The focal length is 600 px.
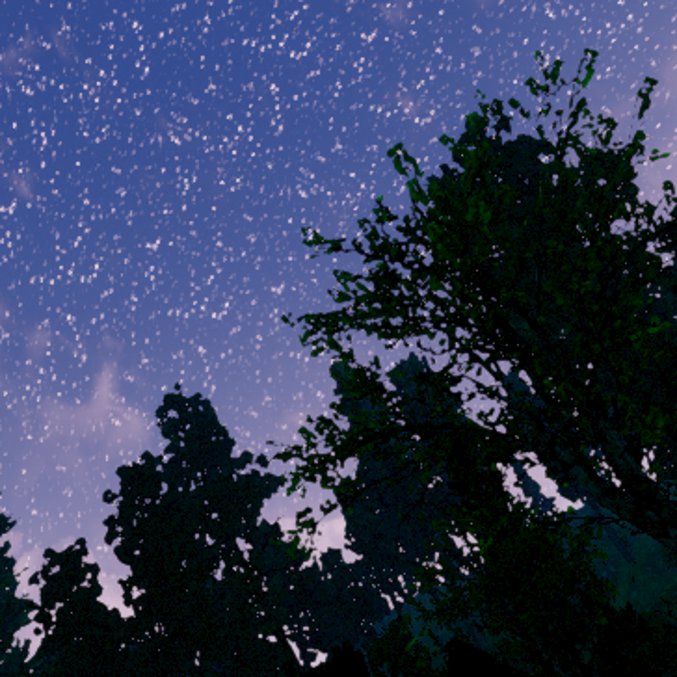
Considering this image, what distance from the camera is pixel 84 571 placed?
69.3 m

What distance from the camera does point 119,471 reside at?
249 feet

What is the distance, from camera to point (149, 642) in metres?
72.8

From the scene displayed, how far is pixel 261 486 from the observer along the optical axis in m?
82.7

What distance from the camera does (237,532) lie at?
3302 inches

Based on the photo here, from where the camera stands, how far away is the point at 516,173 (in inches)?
3004

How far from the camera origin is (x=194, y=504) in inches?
3009

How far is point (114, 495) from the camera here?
250 feet

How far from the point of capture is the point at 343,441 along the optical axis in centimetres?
1547
